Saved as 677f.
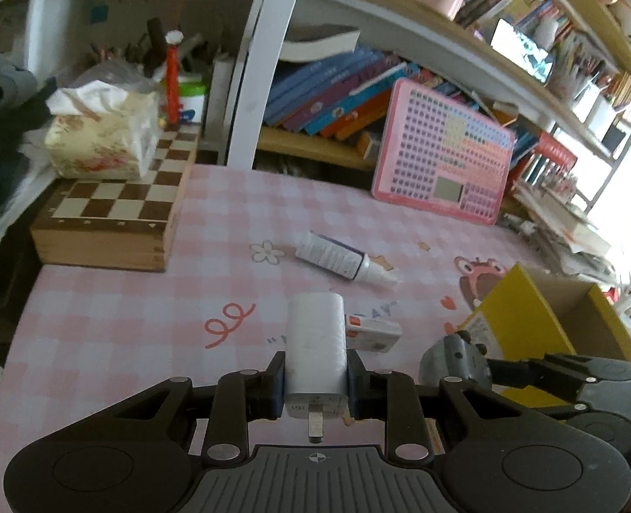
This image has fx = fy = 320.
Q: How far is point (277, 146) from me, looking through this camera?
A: 0.492 metres
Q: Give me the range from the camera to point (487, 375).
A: 0.183 metres
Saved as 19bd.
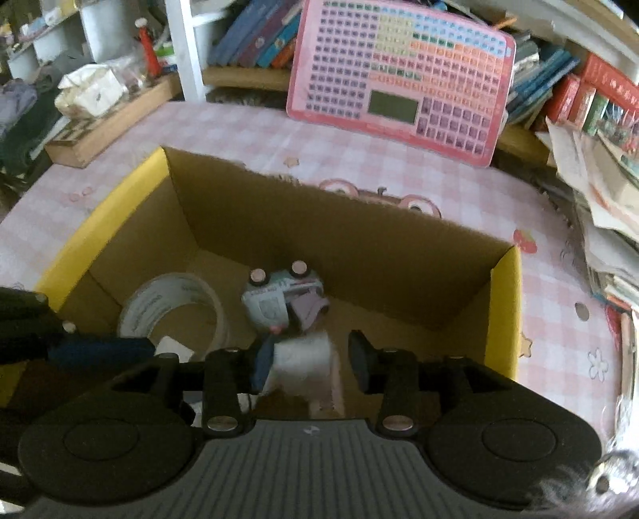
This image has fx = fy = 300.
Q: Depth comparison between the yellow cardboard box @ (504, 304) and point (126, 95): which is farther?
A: point (126, 95)
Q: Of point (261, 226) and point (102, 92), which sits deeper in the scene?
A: point (102, 92)
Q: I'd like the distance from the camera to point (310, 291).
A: 0.209 metres
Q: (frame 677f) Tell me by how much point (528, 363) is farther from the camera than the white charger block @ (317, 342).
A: 0.054 metres
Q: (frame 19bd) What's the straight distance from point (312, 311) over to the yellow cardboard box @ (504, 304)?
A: 0.124 metres
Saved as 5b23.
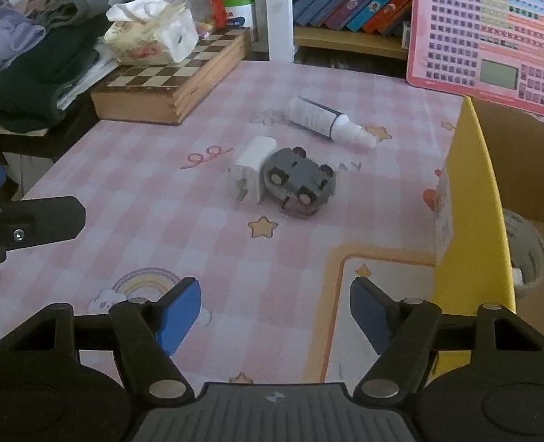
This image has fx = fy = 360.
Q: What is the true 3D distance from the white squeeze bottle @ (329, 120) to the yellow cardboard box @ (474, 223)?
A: 0.233 metres
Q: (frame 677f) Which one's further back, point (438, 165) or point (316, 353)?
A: point (438, 165)
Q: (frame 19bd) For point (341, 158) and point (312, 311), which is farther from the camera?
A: point (341, 158)
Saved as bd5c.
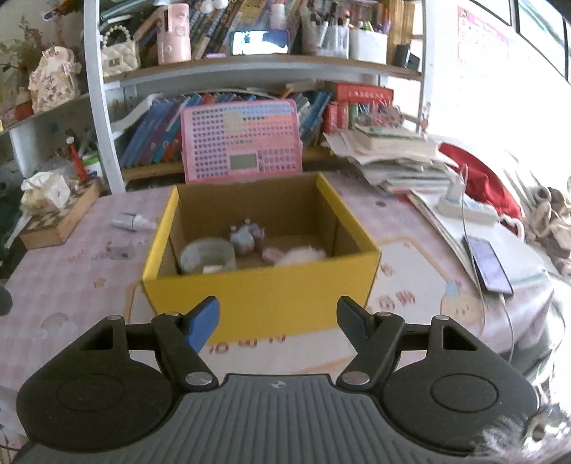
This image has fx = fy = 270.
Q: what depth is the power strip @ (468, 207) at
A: 0.502 metres
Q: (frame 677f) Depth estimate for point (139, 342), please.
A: 0.225 metres
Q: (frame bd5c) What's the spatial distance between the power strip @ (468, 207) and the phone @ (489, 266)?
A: 0.190 metres
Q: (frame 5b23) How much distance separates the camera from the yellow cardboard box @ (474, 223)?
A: 0.196 metres
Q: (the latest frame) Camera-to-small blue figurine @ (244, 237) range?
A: 0.414 metres
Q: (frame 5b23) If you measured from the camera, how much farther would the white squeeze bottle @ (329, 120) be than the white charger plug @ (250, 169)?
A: 0.076 metres
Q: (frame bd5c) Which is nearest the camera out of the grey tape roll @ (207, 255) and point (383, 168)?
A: the grey tape roll @ (207, 255)
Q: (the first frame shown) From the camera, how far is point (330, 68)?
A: 0.469 metres
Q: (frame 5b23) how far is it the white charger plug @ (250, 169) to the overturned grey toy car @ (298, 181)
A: 0.045 metres
